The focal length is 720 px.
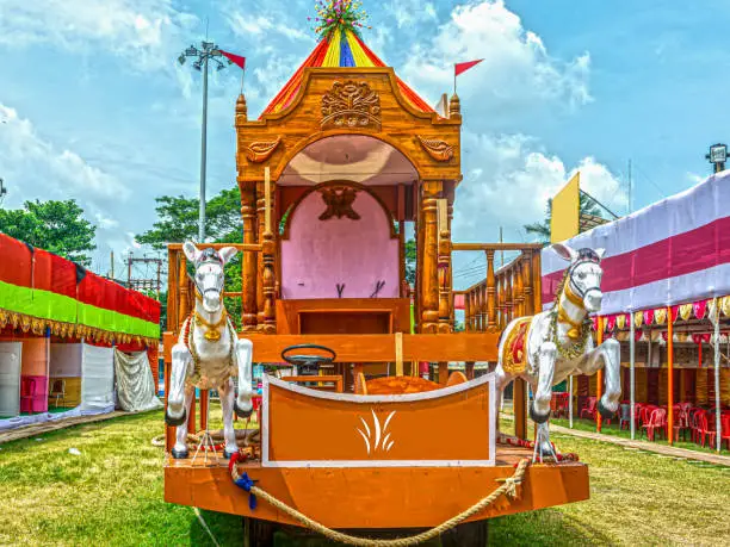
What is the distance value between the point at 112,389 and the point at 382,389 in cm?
2003

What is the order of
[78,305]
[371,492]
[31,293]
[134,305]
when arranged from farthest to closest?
[134,305], [78,305], [31,293], [371,492]

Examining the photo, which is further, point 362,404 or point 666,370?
point 666,370

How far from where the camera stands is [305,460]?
4.57 m

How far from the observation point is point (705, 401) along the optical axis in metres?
19.8

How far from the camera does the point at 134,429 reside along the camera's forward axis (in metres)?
17.5

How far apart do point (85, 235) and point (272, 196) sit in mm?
38929

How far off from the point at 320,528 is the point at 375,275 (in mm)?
6282

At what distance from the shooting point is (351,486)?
4.50 m

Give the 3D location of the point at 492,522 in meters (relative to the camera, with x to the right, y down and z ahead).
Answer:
(1.28, 2.52, 7.28)

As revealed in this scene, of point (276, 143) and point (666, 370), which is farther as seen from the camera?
point (666, 370)

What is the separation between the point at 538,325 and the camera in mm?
5105

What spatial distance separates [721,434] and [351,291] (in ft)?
25.5

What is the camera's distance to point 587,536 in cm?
666

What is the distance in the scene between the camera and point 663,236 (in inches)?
546

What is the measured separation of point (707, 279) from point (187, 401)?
10.2 meters

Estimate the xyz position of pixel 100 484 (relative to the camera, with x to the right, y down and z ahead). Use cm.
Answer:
(-348, 278, 948)

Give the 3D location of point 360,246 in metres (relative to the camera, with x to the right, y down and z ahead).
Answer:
(-0.06, -0.40, 10.52)

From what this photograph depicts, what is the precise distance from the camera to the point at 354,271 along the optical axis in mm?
10500

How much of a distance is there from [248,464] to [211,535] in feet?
7.33

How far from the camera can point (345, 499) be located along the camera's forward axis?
450 centimetres

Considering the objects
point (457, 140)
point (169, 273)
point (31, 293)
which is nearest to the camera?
point (169, 273)

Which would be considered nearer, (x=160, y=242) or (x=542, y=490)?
(x=542, y=490)
